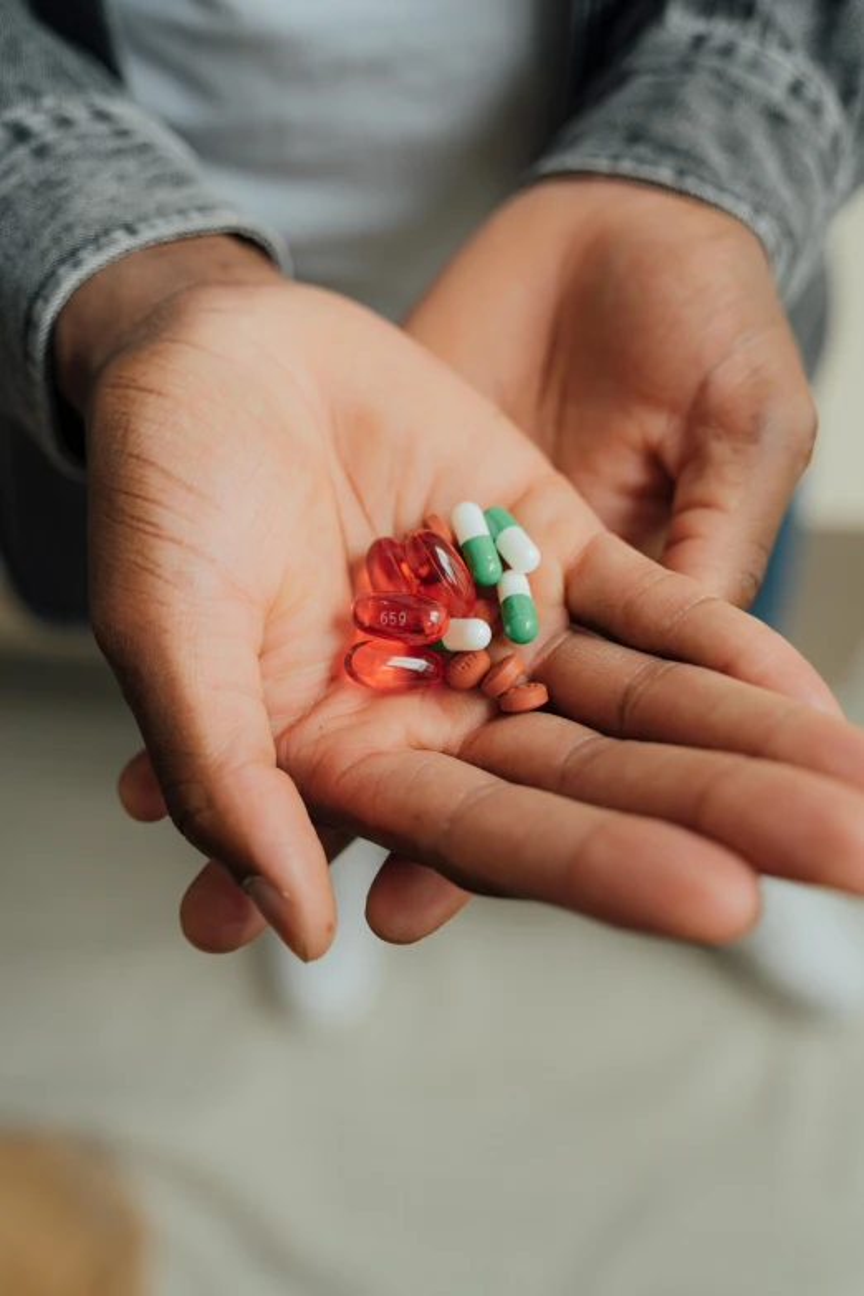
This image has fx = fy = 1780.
**Question:** Looking at the green and white capsule at (477, 543), how wide is it?
**Answer:** 0.6 cm

**Question:** what depth is the capsule at (393, 666) at
**Answer:** 31.8 cm

**Question:** Compute the real length of the capsule at (393, 666).
**Answer:** 1.8 cm

**Question:** Please report the distance between the lens and the green and white capsule at (477, 543).
**Answer:** 34.0 cm

